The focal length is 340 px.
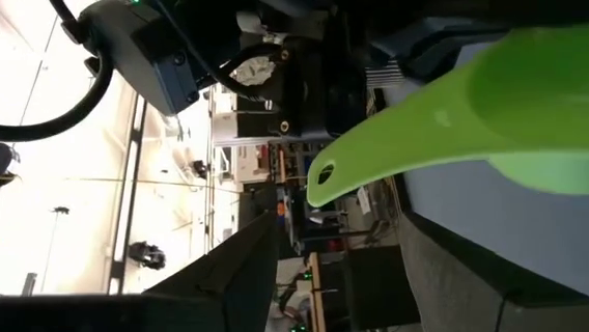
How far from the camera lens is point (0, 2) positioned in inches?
101.81

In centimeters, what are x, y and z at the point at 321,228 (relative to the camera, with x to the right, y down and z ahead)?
(31.5, 71.1, 379.7)

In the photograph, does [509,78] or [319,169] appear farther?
[319,169]

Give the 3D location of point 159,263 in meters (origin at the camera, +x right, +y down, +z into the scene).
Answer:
(-1.299, 0.934, 3.277)

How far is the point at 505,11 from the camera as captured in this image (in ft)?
0.410

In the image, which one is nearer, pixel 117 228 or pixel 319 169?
pixel 319 169

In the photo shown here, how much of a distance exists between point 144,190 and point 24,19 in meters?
1.675

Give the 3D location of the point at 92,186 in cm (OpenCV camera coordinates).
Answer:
(-164.8, 16.6, 280.9)

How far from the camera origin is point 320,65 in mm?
168

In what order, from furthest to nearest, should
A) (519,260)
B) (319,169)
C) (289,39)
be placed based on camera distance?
(519,260)
(289,39)
(319,169)

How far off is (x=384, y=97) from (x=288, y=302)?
2.566m

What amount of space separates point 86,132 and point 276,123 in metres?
3.244

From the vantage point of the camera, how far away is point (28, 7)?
9.102 feet

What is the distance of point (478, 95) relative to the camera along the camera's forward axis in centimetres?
11.4

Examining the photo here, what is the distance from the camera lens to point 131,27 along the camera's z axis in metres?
0.169

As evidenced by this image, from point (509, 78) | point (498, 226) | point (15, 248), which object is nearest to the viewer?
point (509, 78)

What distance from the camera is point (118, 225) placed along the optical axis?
2.899 metres

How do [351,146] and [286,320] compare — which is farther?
[286,320]

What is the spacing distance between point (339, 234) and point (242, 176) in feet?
4.733

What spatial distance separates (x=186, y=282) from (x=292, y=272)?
3.242 m

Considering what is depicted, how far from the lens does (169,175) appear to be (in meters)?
3.757

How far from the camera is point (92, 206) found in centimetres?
275.6

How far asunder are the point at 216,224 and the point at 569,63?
416.4 centimetres
